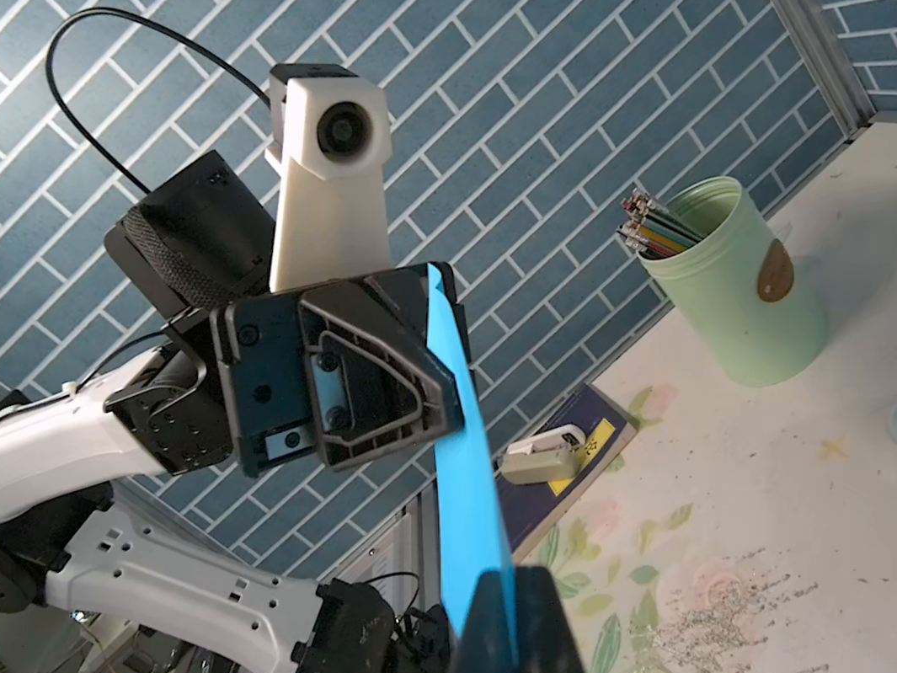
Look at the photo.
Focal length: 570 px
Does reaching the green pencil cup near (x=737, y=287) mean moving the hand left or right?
right
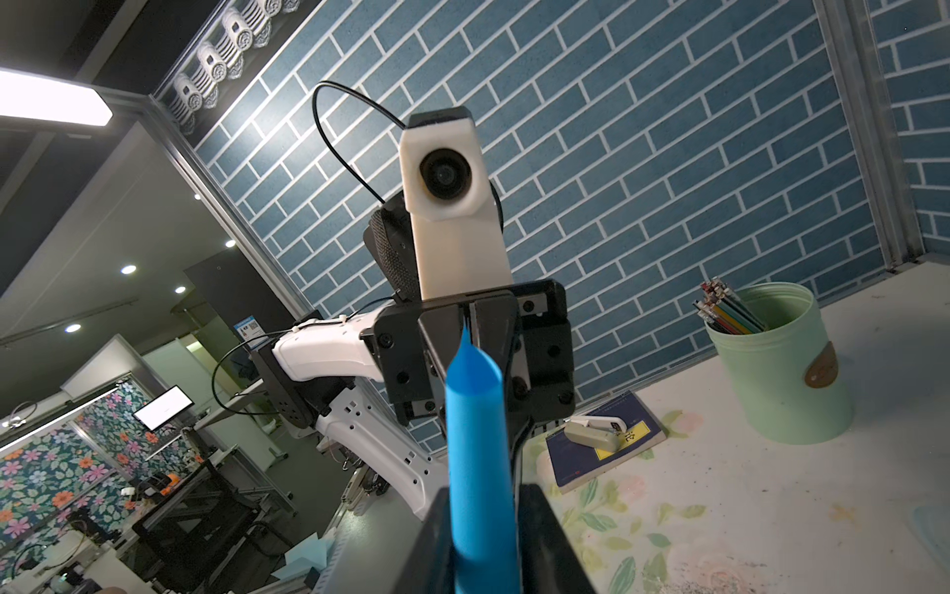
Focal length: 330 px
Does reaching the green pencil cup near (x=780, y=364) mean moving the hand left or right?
right
